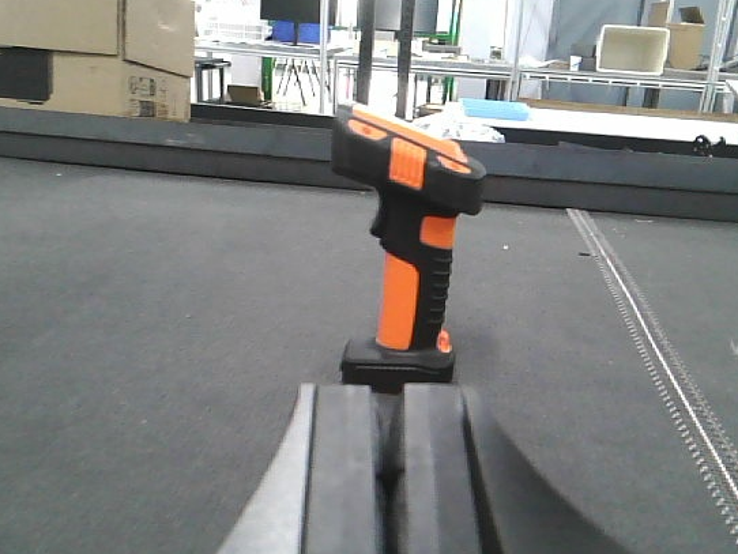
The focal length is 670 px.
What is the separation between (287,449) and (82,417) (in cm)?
36.3

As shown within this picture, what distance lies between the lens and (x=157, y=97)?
44.81 inches

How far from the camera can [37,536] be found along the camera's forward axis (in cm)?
32.5

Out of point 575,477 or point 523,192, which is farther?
point 523,192

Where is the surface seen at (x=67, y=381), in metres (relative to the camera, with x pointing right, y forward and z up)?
(-0.200, 0.458, -0.070)

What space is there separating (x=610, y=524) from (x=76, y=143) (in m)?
0.947

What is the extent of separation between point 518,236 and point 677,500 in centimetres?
47.6

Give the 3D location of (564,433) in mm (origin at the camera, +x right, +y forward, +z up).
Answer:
(123, 425, -99)

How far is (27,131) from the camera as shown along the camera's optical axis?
1031 millimetres

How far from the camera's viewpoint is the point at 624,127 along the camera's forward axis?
2152 mm

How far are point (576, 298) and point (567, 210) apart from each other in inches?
13.16

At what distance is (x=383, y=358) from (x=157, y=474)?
158mm

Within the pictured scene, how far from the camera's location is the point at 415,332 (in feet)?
1.479

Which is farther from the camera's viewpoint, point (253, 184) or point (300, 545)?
point (253, 184)

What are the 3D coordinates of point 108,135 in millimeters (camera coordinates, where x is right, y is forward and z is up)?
(-391, 1017, 213)

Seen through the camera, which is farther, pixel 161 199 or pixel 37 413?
pixel 161 199

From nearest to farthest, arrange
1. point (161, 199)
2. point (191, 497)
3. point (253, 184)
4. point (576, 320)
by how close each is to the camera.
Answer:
point (191, 497) < point (576, 320) < point (161, 199) < point (253, 184)

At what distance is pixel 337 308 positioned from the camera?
59.1 cm

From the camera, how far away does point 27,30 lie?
101.1 cm

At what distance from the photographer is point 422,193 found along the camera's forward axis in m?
0.404

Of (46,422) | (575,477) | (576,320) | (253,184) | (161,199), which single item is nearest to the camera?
(575,477)

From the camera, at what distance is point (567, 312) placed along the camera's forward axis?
23.73 inches

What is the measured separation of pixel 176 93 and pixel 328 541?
1.233 metres
